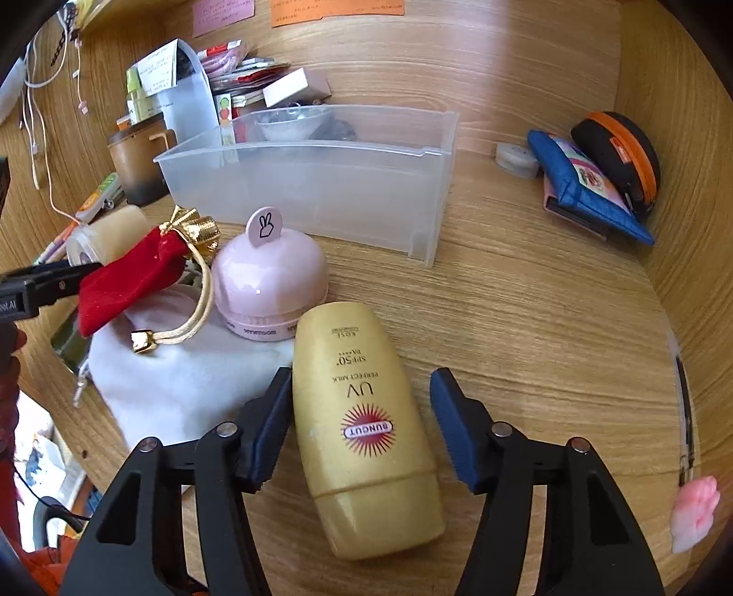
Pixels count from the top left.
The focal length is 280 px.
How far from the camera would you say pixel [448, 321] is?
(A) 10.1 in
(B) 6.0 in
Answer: B
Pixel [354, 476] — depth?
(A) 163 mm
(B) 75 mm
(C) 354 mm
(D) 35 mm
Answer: B
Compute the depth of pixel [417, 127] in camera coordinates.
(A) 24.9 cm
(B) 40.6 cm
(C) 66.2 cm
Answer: A
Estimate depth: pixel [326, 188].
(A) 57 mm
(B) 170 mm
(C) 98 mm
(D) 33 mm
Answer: B
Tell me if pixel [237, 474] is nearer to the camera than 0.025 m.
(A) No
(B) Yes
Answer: A
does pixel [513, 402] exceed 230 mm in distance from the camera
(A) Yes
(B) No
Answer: B
